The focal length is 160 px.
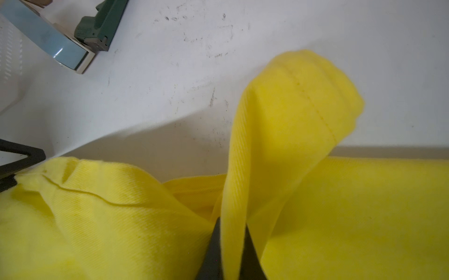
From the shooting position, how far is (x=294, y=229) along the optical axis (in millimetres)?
127

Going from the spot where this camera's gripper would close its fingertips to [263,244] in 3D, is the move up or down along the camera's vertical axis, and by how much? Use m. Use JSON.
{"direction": "down", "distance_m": 0.028}

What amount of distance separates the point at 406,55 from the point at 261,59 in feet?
0.414

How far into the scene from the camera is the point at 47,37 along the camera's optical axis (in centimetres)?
21.8

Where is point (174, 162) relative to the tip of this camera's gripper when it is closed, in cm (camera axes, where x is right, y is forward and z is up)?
(-5.8, 7.9, 2.5)

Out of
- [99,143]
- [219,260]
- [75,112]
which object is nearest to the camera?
[219,260]

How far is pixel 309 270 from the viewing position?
4.70 inches

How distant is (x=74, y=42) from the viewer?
226 mm

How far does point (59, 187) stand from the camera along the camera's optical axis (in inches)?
5.60

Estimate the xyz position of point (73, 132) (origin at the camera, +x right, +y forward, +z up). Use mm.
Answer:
(-225, 231, 8)

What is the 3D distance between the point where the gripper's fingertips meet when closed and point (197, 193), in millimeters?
68

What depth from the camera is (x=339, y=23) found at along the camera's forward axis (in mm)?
161

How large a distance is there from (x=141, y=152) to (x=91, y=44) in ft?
0.628

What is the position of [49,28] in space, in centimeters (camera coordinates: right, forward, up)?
(-24.8, 21.9, 14.3)

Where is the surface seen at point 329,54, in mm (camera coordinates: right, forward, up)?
(101, 155, 76)

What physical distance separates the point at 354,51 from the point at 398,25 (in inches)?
1.72

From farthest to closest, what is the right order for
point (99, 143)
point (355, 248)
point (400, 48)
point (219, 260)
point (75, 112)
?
1. point (75, 112)
2. point (99, 143)
3. point (400, 48)
4. point (355, 248)
5. point (219, 260)

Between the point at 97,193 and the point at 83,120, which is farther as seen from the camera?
the point at 83,120

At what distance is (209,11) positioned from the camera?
0.213 meters

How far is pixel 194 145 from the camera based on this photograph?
0.173 meters

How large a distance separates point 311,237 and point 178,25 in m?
0.279

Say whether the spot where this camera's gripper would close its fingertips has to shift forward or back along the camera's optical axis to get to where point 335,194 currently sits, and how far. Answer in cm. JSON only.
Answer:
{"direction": "forward", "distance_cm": 2.7}

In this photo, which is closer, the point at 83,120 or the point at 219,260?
the point at 219,260

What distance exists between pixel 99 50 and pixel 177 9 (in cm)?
14.0

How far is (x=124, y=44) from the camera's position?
24.7cm

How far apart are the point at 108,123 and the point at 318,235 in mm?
266

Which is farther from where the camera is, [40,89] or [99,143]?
[40,89]
